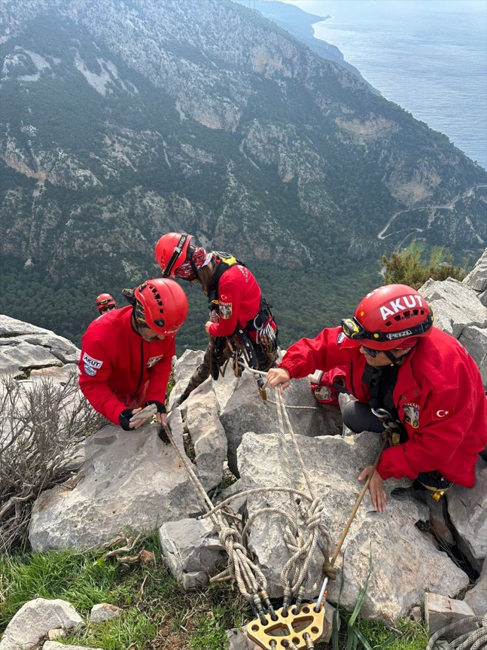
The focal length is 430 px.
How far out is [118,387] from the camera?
169 inches

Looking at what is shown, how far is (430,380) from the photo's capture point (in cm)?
291

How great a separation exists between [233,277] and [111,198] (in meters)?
82.3

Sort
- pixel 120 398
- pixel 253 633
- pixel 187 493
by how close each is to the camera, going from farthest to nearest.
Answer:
pixel 120 398
pixel 187 493
pixel 253 633

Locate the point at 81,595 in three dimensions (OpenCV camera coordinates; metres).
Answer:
(-1.08, 1.81, 2.85)

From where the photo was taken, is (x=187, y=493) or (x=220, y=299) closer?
(x=187, y=493)

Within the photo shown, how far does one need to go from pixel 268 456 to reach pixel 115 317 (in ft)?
5.90

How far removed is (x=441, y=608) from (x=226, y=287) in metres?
3.36

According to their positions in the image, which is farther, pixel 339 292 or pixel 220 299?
pixel 339 292

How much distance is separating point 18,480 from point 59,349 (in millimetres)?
5156

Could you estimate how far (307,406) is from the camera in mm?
4719

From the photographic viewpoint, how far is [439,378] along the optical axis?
289 cm

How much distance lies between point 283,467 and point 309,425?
121cm

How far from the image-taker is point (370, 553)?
113 inches

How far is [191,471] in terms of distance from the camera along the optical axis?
11.1 feet

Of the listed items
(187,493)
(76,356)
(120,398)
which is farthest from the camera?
(76,356)

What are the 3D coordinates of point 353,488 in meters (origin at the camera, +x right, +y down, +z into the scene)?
(0.86, 1.27, 3.31)

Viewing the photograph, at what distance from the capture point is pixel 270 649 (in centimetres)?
223

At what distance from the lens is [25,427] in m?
3.96

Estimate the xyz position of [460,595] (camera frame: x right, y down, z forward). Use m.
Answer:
(1.47, 1.83, 2.89)

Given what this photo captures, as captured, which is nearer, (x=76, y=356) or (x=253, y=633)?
(x=253, y=633)

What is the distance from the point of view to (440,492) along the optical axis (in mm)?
3316

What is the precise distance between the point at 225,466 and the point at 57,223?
82819 millimetres
